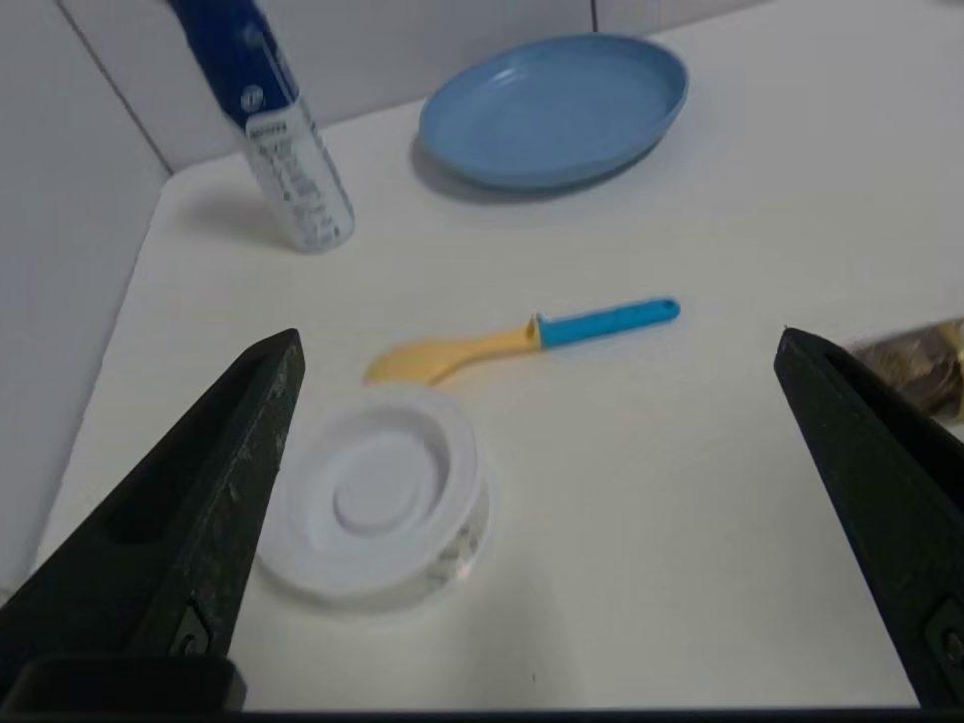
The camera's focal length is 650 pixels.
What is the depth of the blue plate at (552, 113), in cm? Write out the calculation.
True size ≈ 19.0 cm
Edges: (421, 140), (687, 86)
Size in the image = √((687 − 421)² + (140 − 86)²) = 271 px
Depth = focal length × true size ÷ size in the image = 650 × 19.0 ÷ 271 = 45.6 cm
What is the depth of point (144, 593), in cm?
6.7
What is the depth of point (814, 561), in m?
0.242
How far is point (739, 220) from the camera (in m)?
0.374
